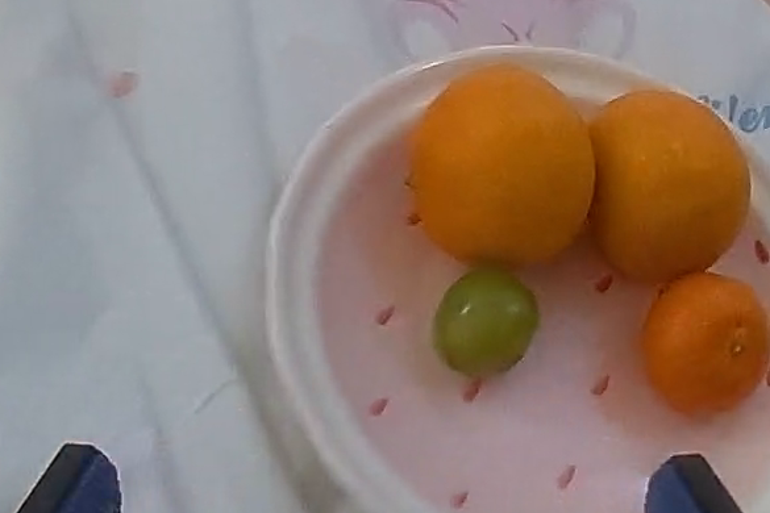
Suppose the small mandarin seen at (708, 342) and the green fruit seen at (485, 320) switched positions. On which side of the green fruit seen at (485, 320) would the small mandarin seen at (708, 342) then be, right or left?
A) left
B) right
A
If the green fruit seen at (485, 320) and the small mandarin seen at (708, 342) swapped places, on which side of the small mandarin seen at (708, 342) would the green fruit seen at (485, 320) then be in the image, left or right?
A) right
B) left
A
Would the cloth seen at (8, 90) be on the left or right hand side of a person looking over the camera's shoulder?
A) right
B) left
B
